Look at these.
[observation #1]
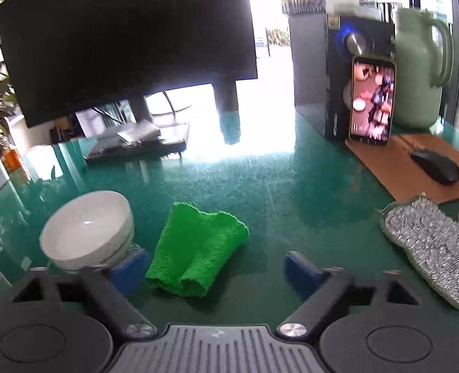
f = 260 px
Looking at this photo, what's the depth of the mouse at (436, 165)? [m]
Approximately 0.314 m.
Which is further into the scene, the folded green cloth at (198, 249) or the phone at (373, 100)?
The phone.
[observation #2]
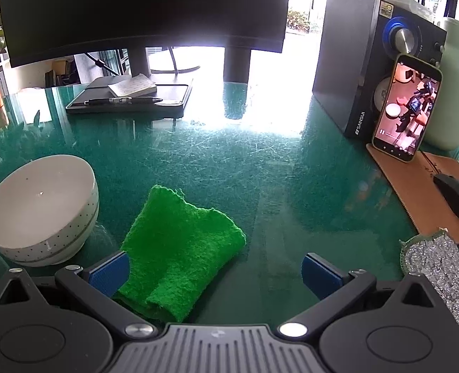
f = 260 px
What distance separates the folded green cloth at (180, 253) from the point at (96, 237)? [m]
Approximately 0.085 m.
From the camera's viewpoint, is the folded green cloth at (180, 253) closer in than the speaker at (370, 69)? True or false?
True.
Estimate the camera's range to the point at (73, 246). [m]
Approximately 0.164 m.
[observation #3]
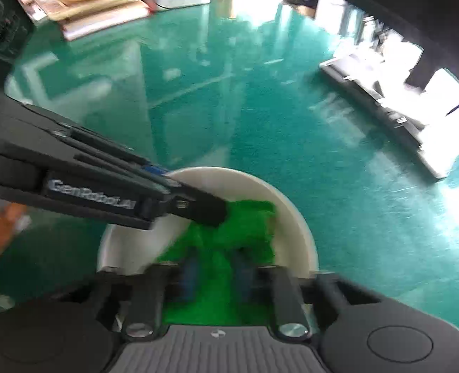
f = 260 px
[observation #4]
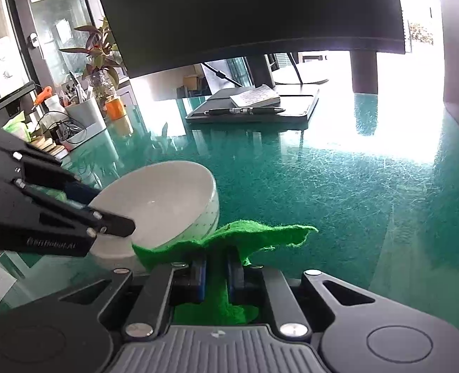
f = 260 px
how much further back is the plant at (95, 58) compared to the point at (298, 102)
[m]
Approximately 0.218 m.
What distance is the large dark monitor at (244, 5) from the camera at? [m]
Approximately 0.331 m.
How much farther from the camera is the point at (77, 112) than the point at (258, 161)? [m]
Approximately 0.244 m.
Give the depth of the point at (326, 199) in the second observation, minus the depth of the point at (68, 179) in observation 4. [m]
0.090 m.
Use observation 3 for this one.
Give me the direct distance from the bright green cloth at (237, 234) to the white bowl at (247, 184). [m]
Approximately 0.029 m.
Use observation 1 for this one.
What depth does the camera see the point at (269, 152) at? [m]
Approximately 0.443 m.
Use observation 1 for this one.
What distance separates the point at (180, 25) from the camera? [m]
Approximately 0.397 m.
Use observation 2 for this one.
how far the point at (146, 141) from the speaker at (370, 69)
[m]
Approximately 0.335 m.
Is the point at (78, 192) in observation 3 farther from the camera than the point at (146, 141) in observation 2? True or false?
False.
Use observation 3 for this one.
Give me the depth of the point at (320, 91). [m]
Approximately 0.301 m.
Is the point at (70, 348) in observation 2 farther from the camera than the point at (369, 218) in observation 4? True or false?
False.
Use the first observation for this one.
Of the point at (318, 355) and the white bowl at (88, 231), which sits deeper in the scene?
The white bowl at (88, 231).
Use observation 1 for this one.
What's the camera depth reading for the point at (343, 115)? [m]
Approximately 0.432 m.
